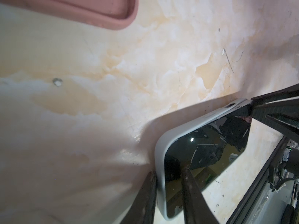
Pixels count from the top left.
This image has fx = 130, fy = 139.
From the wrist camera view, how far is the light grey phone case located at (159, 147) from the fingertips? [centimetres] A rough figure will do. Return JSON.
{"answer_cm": 3}
